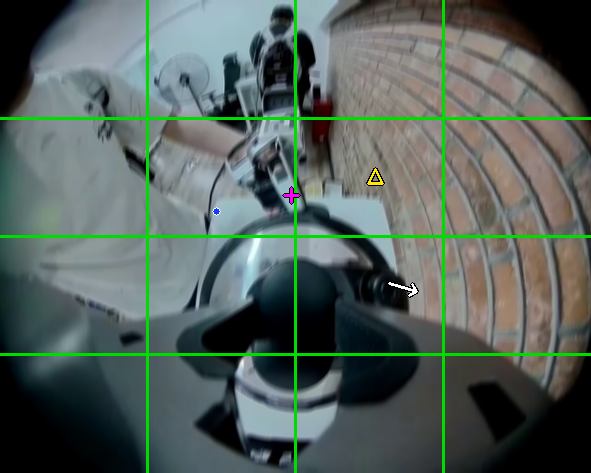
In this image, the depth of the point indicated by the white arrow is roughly 28.4 centimeters.
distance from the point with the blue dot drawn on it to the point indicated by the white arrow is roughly 67.5 centimeters
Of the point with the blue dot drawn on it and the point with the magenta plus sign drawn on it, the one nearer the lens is the point with the magenta plus sign drawn on it.
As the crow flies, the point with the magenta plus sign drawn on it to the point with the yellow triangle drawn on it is 53.0 centimeters.
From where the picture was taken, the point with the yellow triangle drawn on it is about 53.9 centimeters away.
